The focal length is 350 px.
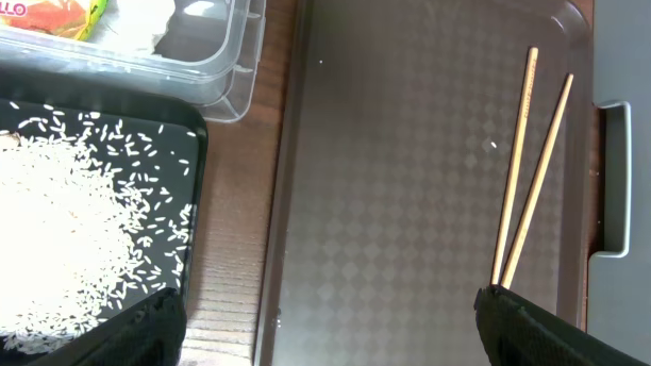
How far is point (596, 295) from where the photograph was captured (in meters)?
0.34

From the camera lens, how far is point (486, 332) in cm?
9.9

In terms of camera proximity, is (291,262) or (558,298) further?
(558,298)

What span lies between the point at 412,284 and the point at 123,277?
22.6cm

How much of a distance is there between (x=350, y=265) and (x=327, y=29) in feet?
0.66

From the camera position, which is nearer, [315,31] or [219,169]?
[219,169]

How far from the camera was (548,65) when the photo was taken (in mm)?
346

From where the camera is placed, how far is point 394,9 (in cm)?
30.9

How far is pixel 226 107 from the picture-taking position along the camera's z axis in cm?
26.8

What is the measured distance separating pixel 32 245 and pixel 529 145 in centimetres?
41.8

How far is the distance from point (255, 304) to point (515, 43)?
1.126 feet

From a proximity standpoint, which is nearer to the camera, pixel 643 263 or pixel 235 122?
pixel 235 122

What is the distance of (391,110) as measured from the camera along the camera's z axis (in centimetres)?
30.3

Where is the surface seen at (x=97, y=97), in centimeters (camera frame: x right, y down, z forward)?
(-15.8, -5.9, 23.8)

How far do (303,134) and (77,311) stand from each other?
0.673ft

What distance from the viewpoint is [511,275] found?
32.0cm

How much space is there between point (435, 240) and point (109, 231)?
0.26 meters

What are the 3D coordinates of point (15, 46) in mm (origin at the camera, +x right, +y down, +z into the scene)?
(-149, -66, 166)

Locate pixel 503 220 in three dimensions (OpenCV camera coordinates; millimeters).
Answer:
(167, 35, 322)

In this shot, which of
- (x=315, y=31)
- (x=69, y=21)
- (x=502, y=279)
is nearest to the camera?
(x=69, y=21)

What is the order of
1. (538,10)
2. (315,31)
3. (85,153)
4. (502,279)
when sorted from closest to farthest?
(85,153) < (315,31) < (502,279) < (538,10)

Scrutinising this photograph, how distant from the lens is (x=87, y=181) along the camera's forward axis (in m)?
0.24

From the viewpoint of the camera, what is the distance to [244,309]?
0.27m
